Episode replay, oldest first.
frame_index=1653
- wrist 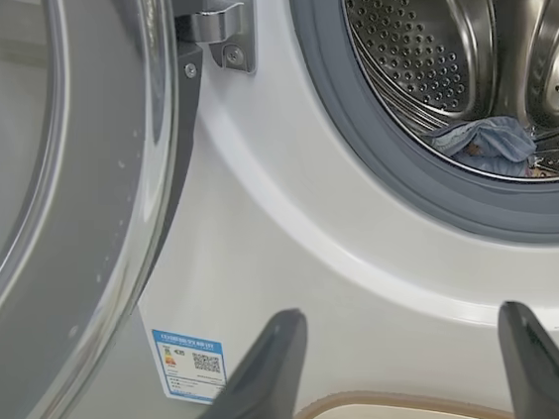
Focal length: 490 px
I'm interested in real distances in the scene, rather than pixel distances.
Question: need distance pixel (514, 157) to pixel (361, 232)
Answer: 174 mm

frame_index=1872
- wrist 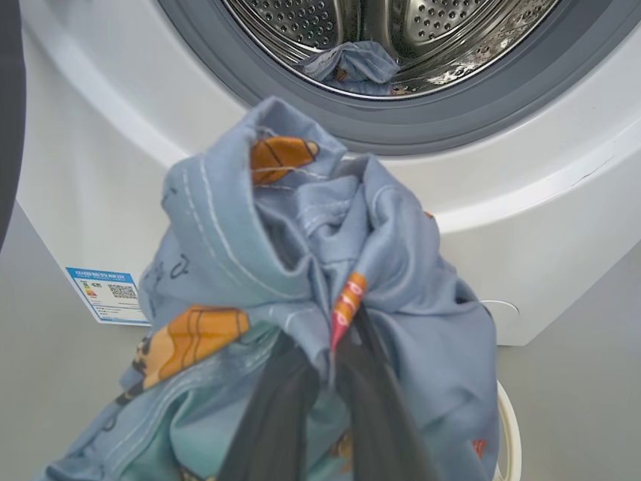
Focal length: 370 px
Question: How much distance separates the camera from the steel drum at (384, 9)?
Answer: 529 mm

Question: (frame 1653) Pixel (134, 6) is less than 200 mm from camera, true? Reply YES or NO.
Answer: YES

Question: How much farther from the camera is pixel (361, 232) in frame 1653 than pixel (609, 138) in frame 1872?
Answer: 110 mm

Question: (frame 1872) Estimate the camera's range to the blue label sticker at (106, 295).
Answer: 420 mm

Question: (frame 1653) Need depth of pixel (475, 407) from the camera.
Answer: 405 mm

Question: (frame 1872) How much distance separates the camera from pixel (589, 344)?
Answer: 551 mm

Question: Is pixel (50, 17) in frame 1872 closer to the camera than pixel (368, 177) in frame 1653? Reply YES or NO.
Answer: YES

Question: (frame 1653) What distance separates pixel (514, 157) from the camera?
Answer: 425 mm

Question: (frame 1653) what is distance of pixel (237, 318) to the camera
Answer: 455 mm

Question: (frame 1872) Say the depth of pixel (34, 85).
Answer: 238 mm

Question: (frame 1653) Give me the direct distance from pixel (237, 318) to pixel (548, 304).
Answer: 274 mm

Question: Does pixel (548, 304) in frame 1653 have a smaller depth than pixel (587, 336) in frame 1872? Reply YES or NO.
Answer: YES

